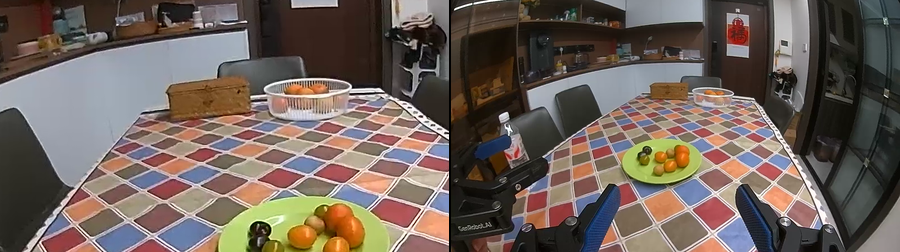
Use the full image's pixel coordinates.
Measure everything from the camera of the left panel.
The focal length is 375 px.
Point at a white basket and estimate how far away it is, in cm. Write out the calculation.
Position in the image: (307, 108)
Endpoints: (264, 97), (349, 97)
Span in pixels = 349 - 264 = 85 px
Real span: about 24.3 cm
Distance = focal length * real span / span in pixels = 375 * 24.3 / 85 = 107.2 cm
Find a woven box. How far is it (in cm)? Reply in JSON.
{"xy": [210, 98], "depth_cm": 111.3}
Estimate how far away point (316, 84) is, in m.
1.19
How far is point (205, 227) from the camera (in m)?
0.55
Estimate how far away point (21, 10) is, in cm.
167.1
